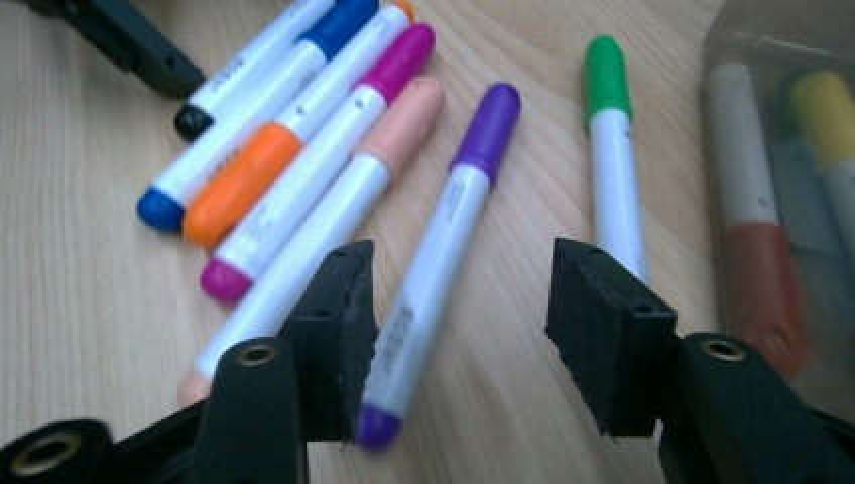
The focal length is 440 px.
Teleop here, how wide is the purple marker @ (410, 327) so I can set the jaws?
about 1.4cm
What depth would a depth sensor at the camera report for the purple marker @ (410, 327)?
about 12.0cm
